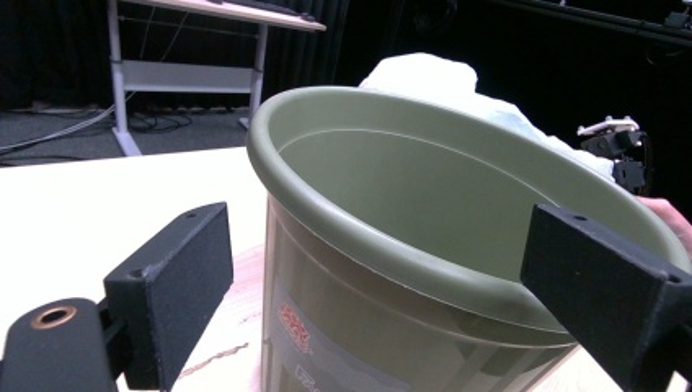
Q: distance between the point at (560, 185) and the point at (227, 167)? (in centimeters) Leave out the unit. 43.0
Assess if the point at (133, 200) is at a larger distance from the camera than the point at (341, 226). True or false? true
Quick check: how far is the point at (133, 200) from the point at (310, 255)? (in centimeters) Leave out the unit. 35.9
depth of the point at (310, 255)
(in centimeters) Leave out the unit. 13.6
At what distance from the camera does the point at (309, 208) appear? (in centimeters) Leave out the unit. 11.5
Can you measure the point at (309, 208) to the point at (275, 134)? (in centimeters) Leave out the unit. 7.9
Taking 14 centimeters as the threshold, is the point at (275, 134) beyond it from the camera? True or false? true
